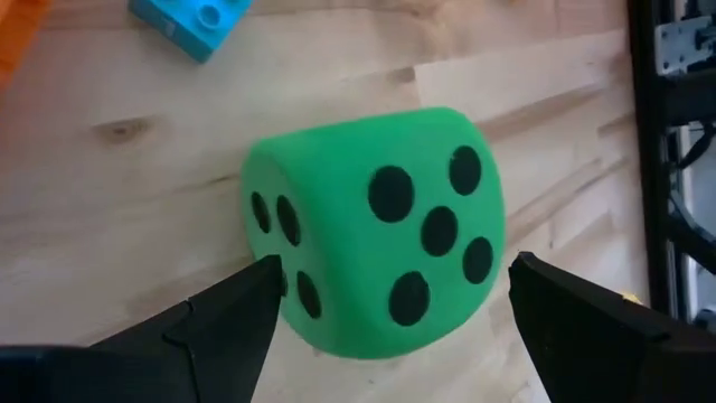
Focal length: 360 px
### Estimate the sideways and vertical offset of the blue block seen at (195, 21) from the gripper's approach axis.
left: 6.9 centimetres / up: 7.3 centimetres

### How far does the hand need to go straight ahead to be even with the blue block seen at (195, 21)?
4.6 centimetres

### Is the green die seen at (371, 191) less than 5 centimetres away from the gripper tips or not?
yes

